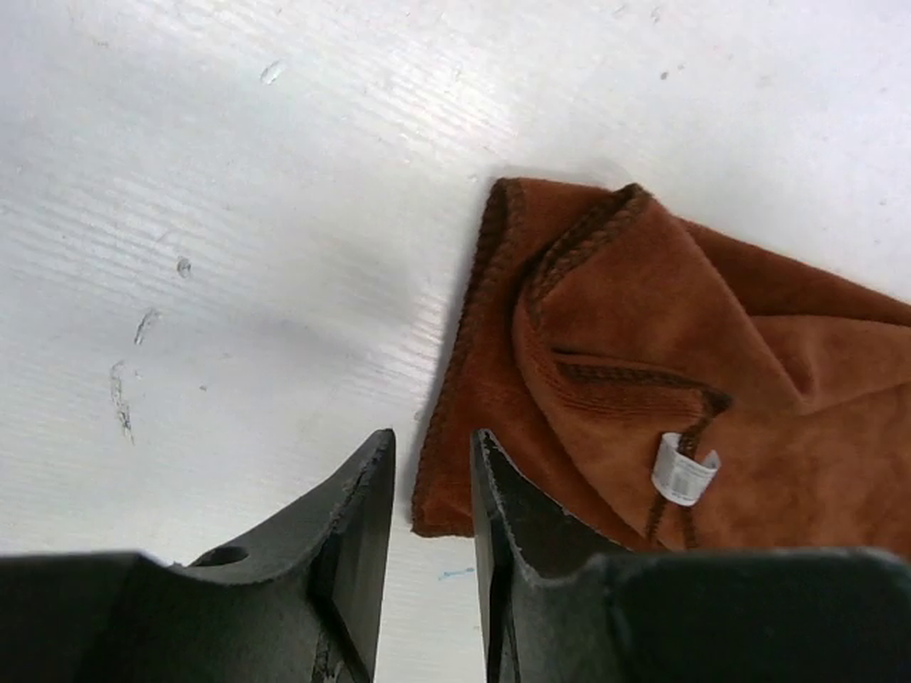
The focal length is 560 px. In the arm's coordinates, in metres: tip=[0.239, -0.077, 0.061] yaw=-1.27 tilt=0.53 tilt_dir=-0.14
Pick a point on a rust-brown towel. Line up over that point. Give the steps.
Rust-brown towel: at (621, 323)
Spot straight below the gripper: (403, 364)
Gap right in the image ~ 0.070 m
Gap up in the image ~ 0.018 m
Image right, in the arm's axes = (cos(yaw), sin(yaw)) = (cos(-1.27), sin(-1.27)) = (0.296, -0.955)
Image up, in the arm's axes = (-sin(yaw), cos(yaw)) = (0.955, 0.296)
Move = gap right * image right + gap up * image up = 0.070 * (0.296, -0.955) + 0.018 * (0.955, 0.296) = (0.038, -0.062) m
Goal = tip + move = (0.239, -0.077) + (0.038, -0.062) = (0.277, -0.139) m
Length of the move = sqrt(0.038**2 + (-0.062)**2) = 0.073 m
Lined up before moving (within 0.02 m)? 0.073 >= 0.02, so no
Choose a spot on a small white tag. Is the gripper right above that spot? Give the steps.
Small white tag: at (681, 480)
Spot straight below the gripper: (403, 364)
Gap right in the image ~ 0.096 m
Gap up in the image ~ -0.041 m
Image right, in the arm's axes = (cos(yaw), sin(yaw)) = (cos(-1.27), sin(-1.27)) = (0.296, -0.955)
Image up, in the arm's axes = (-sin(yaw), cos(yaw)) = (0.955, 0.296)
Move = gap right * image right + gap up * image up = 0.096 * (0.296, -0.955) + (-0.041) * (0.955, 0.296) = (-0.011, -0.104) m
Goal = tip + move = (0.239, -0.077) + (-0.011, -0.104) = (0.228, -0.181) m
Length of the move = sqrt((-0.011)**2 + (-0.104)**2) = 0.105 m
Lined up (within 0.02 m)? 0.105 >= 0.02, so no
